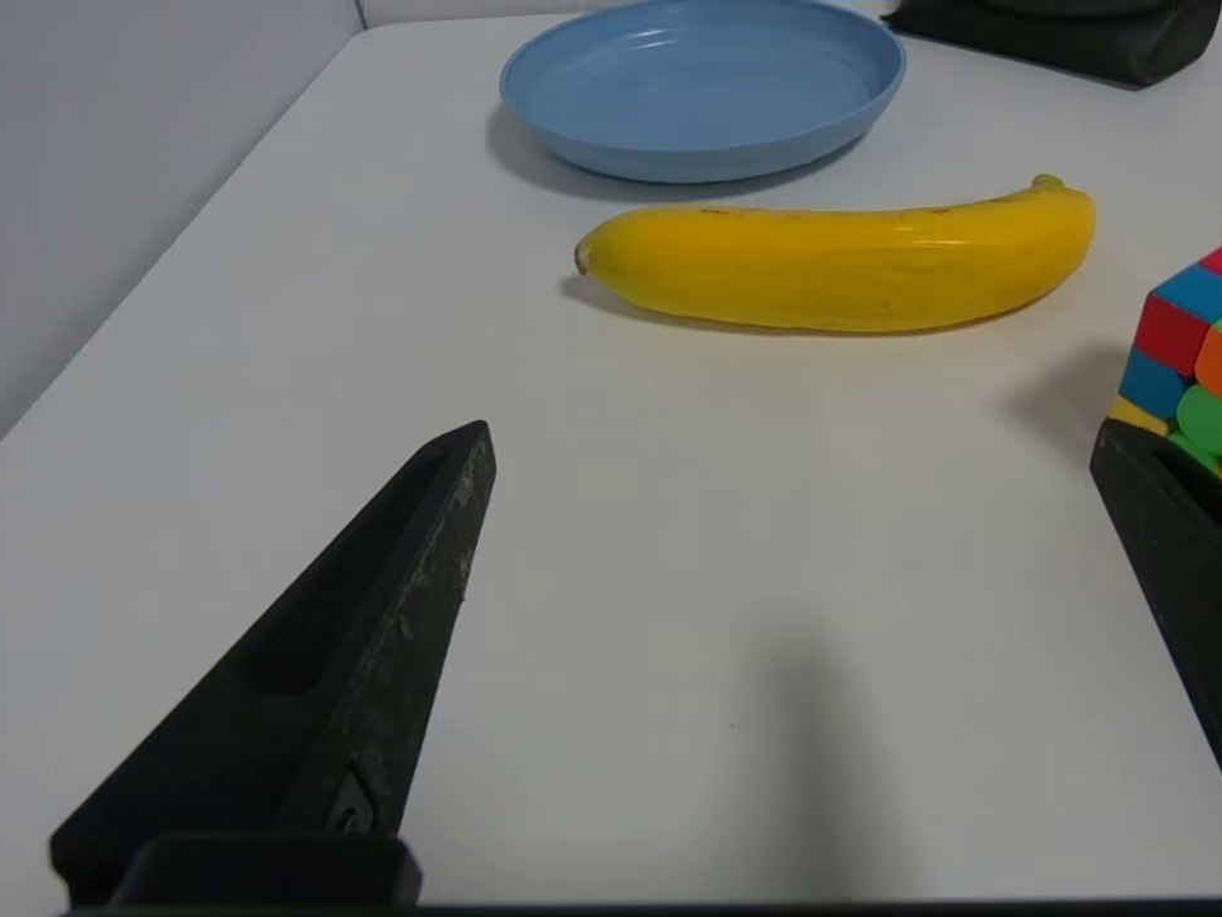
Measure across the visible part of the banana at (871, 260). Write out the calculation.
True size ~ 17.2 cm
Edge pixels: (603, 283), (1089, 243)
Size in pixels = sqrt((1089 - 603)**2 + (283 - 243)**2) = 488 px
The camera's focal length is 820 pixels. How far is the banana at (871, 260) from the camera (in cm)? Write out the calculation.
Distance from the camera = focal length * true size / size in pixels = 820 * 17.2 / 488 = 28.9 cm
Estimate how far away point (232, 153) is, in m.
0.420
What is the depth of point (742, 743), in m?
0.188
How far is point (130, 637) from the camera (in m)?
0.216
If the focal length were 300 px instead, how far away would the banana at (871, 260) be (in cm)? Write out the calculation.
Distance from the camera = focal length * true size / size in pixels = 300 * 17.2 / 488 = 10.6 cm
